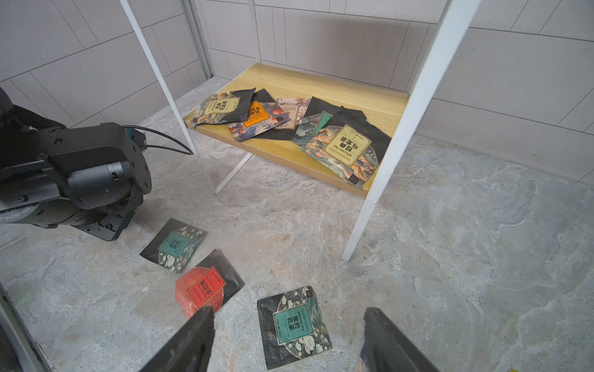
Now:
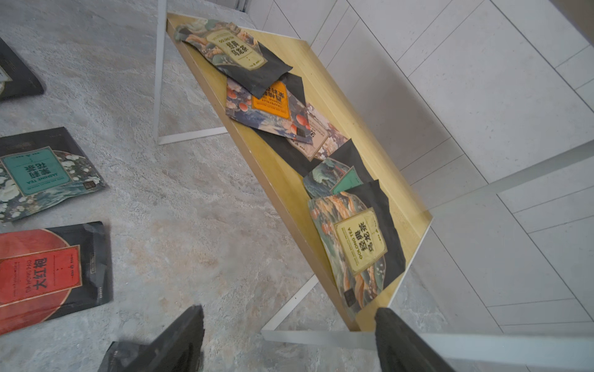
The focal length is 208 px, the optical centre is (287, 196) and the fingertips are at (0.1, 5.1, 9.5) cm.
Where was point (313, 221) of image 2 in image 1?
[309, 156]
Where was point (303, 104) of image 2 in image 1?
[273, 101]
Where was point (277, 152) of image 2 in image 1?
[272, 138]
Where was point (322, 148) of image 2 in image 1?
[298, 117]
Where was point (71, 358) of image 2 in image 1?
[242, 318]
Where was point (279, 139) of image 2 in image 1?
[269, 131]
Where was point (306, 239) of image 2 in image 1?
[312, 168]
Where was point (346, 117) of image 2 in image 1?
[308, 85]
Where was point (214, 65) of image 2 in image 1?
[217, 123]
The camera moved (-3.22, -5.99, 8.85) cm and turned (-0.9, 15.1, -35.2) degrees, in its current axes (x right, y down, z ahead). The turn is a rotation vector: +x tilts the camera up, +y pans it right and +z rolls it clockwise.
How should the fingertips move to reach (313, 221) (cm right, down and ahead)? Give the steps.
Match in image 1: (309, 156)
Lens distortion: small
Without the rotation = (309, 156) rotated by (0.9, -15.1, 35.2) degrees = (277, 157)
Disparity in y = 157 - 221 = -64 px
Pixels from centre = 157 - 196 = -39 px
Depth = (focal length × move down - pixels from centre × move ahead) / disparity = (208 × (-5.99) - (-39) × 8.85) / (-64) = (-1245.92 - (-345.15)) / (-64) = -900.77 / (-64) = 14.1 cm
Right of the camera ≈ 1.7 cm
Down from the camera ≈ 1.5 cm
From the fingertips = (right, down, depth) - fingertips = (1.7, 1.5, 14.1) - (0.1, 5.1, 9.5) = (1.6, -3.6, 4.6) cm
If I closed now, would that point be between the fingertips? no
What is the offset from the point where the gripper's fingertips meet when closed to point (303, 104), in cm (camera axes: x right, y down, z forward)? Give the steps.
Match in image 1: (273, 101)
Lens distortion: small, but non-square pixels can throw off triangulation
Estimated depth ≈ 21.5 cm
Right of the camera ≈ 1.6 cm
Down from the camera ≈ -8.9 cm
From the fingertips = (right, down, depth) - fingertips = (1.6, -8.9, 21.5) - (0.1, 5.1, 9.5) = (1.5, -14.0, 12.0) cm
If I closed now, would that point be between the fingertips? no
